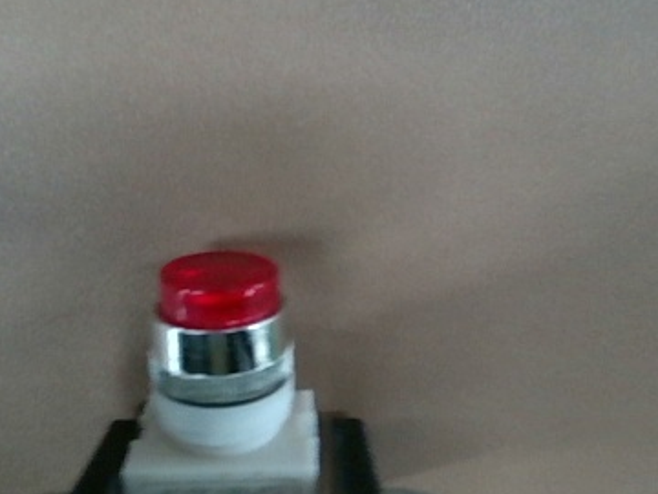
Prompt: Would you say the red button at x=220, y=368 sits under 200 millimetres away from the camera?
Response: yep

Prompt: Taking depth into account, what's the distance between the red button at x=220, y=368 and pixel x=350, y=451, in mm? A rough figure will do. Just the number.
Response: 35

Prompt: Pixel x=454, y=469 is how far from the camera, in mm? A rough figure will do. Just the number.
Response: 165

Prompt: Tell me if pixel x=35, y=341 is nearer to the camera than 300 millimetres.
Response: yep

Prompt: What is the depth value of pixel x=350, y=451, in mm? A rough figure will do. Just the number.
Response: 147

